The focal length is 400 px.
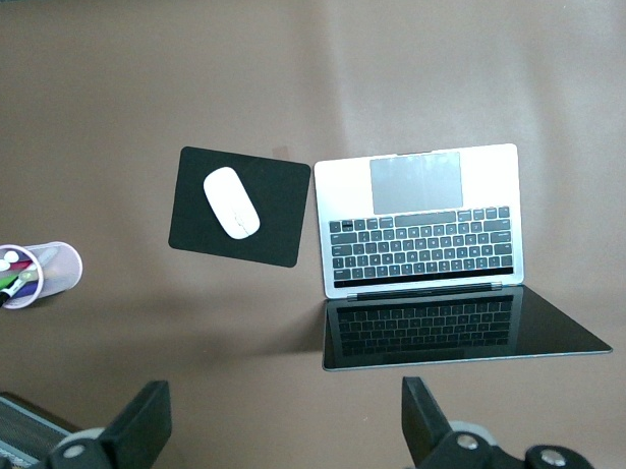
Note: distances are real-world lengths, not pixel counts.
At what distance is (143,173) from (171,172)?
4.6cm

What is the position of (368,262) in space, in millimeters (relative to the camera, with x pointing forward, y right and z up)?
(603, 85, -44)

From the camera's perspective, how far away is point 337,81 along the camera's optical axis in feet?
1.958

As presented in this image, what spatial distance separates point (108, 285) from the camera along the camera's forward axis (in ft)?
2.084

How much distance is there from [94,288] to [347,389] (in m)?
0.441

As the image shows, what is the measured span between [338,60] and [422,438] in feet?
1.890

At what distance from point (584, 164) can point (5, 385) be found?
0.991 m

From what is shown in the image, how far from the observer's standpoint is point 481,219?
1.932 feet

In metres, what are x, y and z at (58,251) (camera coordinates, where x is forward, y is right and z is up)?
(0.607, -0.395, -0.027)

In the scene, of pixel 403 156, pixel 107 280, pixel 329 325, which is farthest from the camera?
pixel 107 280

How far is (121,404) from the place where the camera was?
0.645 meters

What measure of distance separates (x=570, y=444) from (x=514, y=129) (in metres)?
0.493

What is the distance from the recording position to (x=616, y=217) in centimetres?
58.4

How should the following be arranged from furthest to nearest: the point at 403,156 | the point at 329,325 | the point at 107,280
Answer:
the point at 107,280 > the point at 403,156 > the point at 329,325

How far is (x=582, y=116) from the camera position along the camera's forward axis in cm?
57.9

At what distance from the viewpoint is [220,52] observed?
0.605m

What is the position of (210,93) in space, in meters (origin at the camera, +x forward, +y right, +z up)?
(0.609, -0.159, 0.218)

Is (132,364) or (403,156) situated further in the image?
(132,364)

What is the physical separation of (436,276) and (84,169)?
1.893 ft

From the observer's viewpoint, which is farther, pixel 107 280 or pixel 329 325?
pixel 107 280

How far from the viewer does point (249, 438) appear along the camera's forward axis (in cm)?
63.5

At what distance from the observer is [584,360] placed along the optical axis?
1.961 feet

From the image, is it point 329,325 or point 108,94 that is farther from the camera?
point 108,94
